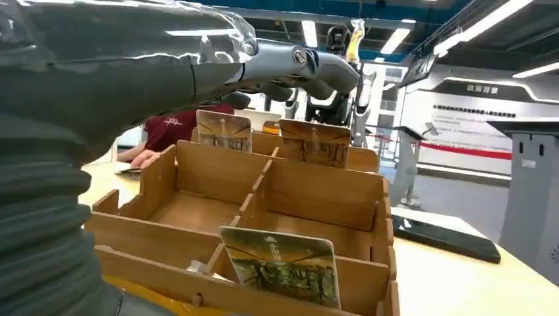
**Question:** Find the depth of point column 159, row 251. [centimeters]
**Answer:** The camera is 17.7 centimeters from point column 159, row 251.

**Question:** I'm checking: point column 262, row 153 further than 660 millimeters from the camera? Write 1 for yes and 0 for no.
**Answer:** 0

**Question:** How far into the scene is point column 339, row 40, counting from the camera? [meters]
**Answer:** It's 1.943 meters away.

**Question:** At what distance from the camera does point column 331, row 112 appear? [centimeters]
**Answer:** Close to 196.1 centimeters.

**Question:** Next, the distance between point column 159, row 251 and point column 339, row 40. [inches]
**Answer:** About 79.8 inches.

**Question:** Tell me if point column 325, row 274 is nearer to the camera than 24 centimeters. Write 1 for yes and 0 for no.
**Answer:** 1

